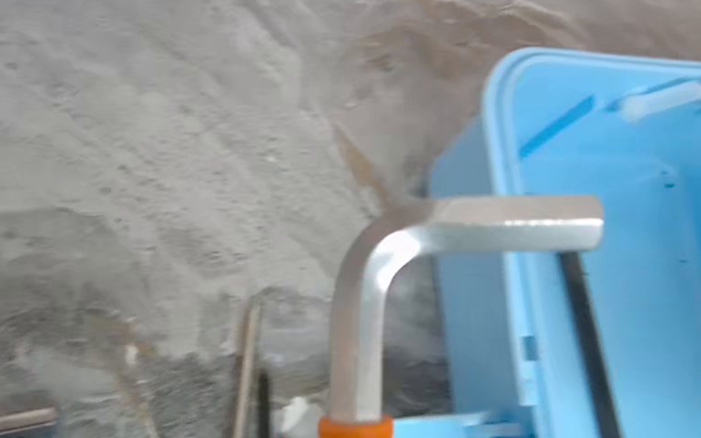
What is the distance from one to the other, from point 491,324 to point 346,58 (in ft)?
0.42

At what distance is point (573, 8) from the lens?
1.046 feet

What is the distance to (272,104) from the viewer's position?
0.844 feet

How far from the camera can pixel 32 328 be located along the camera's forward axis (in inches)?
8.27

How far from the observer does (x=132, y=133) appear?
238 millimetres

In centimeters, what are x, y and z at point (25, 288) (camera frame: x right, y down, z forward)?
(-11.3, 2.3, 21.3)

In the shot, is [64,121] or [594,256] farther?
[594,256]

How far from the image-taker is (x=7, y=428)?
20.0 centimetres

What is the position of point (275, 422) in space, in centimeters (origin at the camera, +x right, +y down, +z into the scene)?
(-2.8, 7.1, 22.4)

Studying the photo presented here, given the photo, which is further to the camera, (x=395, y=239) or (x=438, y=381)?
(x=438, y=381)

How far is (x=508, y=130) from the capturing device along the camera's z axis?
0.20 meters

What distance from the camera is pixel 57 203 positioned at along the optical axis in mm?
223

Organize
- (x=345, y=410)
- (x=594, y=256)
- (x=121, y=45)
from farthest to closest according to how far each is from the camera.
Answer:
(x=594, y=256), (x=121, y=45), (x=345, y=410)

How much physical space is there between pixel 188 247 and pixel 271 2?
10.7 cm

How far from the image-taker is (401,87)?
27.7 cm

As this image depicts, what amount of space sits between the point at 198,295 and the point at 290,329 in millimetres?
37

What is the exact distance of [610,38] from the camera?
0.32 metres

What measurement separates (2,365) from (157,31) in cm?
13.1

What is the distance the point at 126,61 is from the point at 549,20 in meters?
0.20

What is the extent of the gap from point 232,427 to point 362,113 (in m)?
0.13

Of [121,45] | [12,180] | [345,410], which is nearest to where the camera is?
[345,410]

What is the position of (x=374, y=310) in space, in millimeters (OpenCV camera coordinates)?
(4, 14, 97)

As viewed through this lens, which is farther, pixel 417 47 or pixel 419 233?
pixel 417 47
